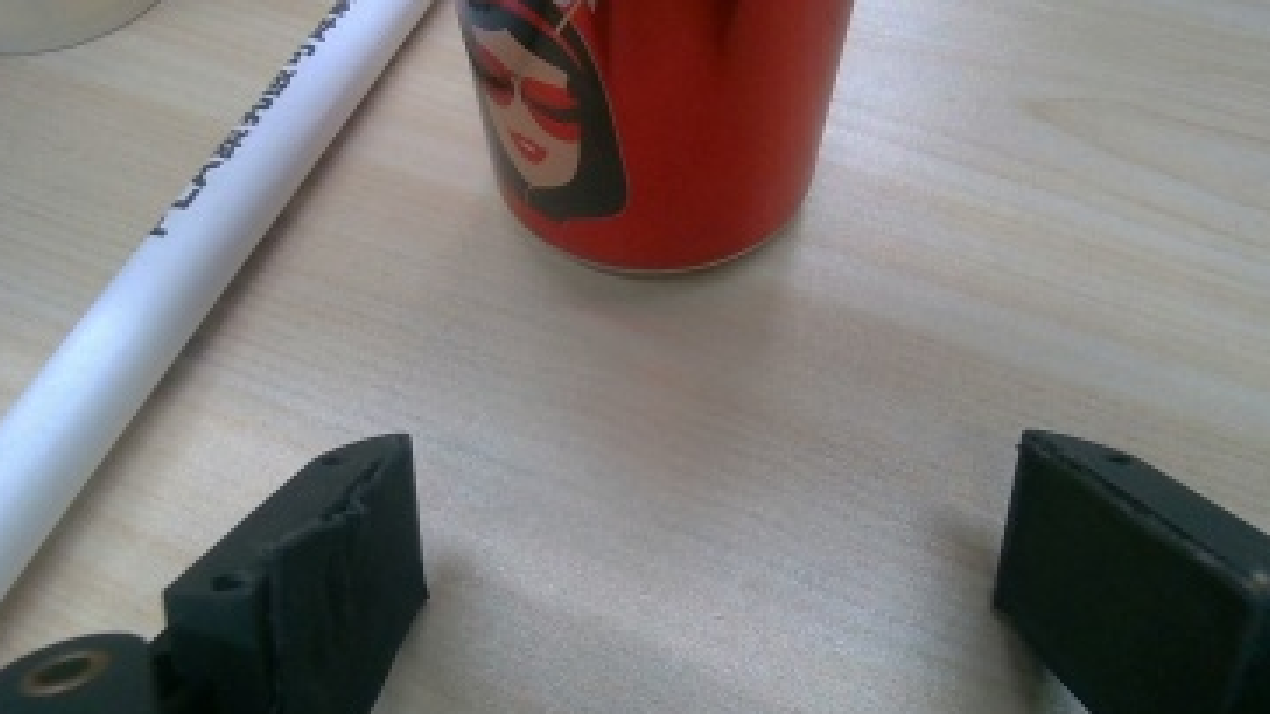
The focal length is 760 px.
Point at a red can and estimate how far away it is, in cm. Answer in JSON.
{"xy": [652, 96], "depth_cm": 9.7}
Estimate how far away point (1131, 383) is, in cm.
11.9
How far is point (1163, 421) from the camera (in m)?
0.116
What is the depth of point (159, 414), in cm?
11.7
